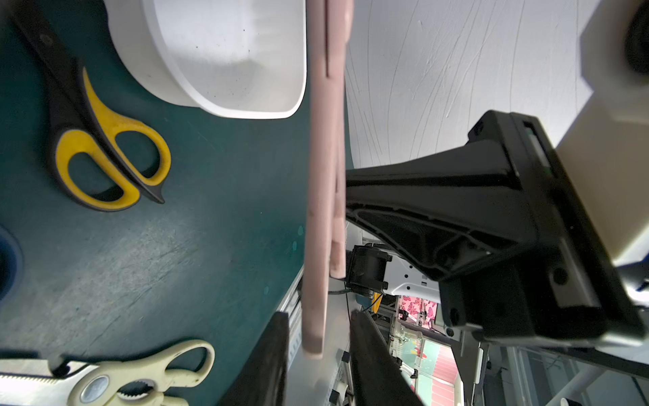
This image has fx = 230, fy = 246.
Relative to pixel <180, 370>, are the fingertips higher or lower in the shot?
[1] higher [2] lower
1
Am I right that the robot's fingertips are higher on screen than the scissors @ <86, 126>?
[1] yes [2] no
2
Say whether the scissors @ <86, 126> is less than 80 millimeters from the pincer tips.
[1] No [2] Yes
1
